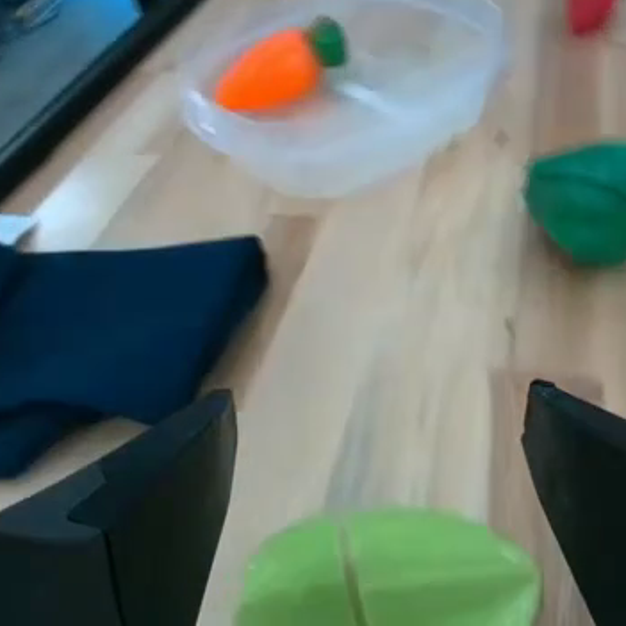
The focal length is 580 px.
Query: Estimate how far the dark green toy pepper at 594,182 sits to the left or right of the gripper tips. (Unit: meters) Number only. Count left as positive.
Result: -0.093
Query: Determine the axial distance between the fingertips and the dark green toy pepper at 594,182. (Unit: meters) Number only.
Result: 0.126
